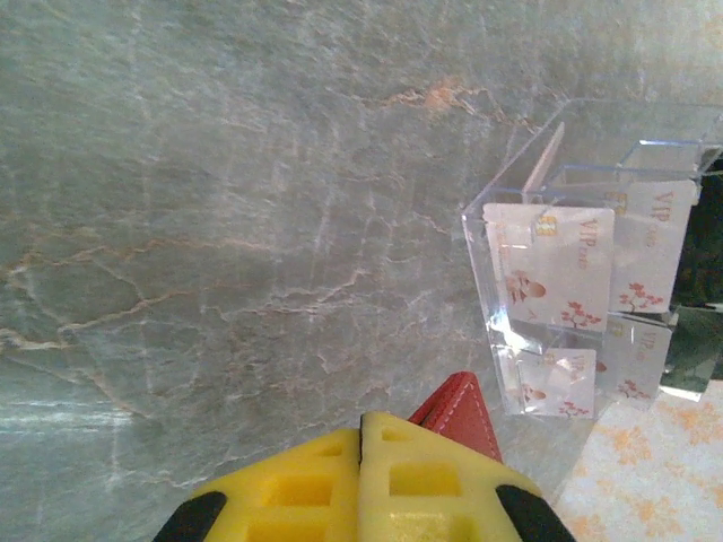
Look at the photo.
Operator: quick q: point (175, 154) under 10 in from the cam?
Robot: Yes.
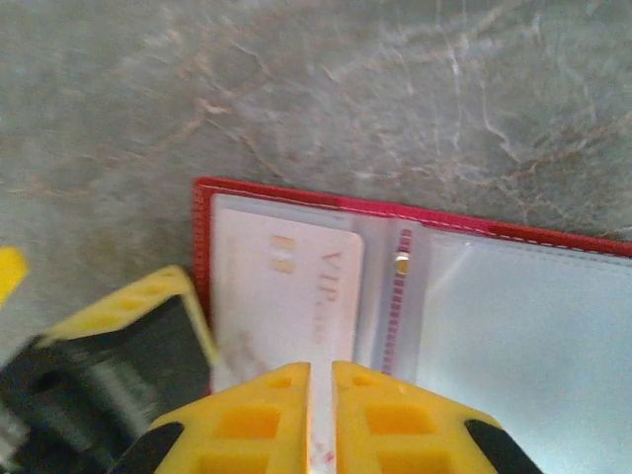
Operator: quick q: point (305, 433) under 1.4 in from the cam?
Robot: No.
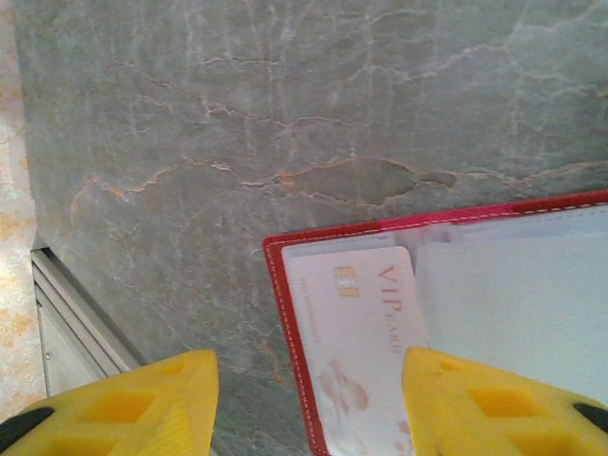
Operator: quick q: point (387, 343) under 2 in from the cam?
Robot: No.
